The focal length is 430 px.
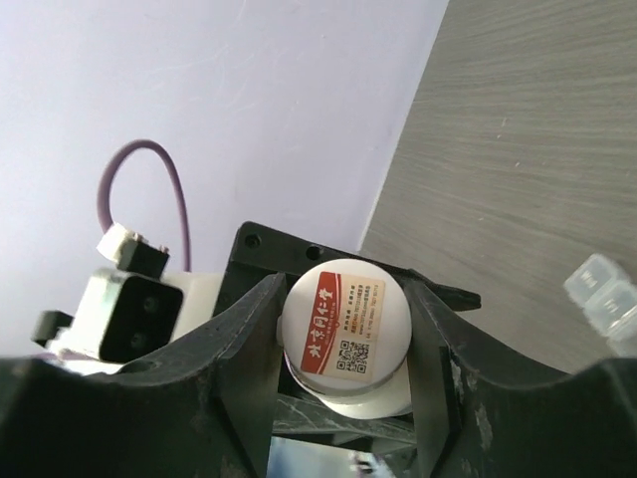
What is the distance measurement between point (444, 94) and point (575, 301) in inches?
15.77

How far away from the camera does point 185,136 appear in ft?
2.300

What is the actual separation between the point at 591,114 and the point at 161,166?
0.598 m

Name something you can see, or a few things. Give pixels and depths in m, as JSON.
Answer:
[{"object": "container", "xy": [626, 308], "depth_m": 0.292}, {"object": "round white cap", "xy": [345, 330], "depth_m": 0.126}]

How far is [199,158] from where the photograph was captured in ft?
2.354

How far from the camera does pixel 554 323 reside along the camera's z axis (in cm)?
36.7

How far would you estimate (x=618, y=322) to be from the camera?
0.295m

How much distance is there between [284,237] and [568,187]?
309mm

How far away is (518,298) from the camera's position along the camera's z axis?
0.411 metres

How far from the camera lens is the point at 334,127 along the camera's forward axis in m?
0.765

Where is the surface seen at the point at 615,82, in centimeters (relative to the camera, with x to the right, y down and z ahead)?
(27.0, -14.3, 36.9)

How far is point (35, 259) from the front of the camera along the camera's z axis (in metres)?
0.689

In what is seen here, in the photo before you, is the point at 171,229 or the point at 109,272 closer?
the point at 109,272

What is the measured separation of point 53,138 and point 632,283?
733 millimetres

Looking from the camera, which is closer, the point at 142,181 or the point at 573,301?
the point at 573,301

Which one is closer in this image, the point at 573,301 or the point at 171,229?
the point at 573,301

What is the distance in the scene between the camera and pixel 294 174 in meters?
0.769

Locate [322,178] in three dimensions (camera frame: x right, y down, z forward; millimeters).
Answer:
(10, -109, 786)
